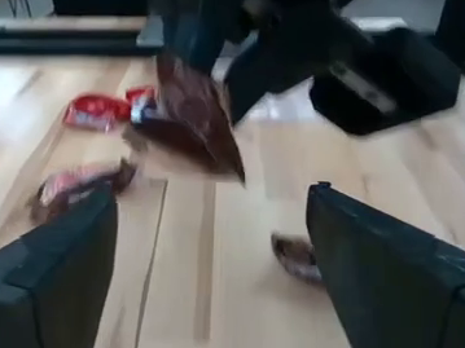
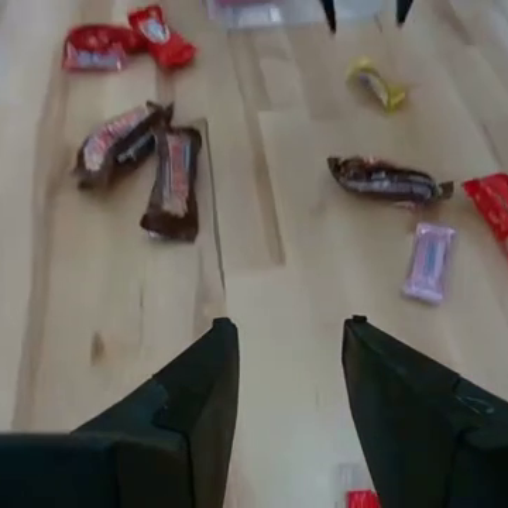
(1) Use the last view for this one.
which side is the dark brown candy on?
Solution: left
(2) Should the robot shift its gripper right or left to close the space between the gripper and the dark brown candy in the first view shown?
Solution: left
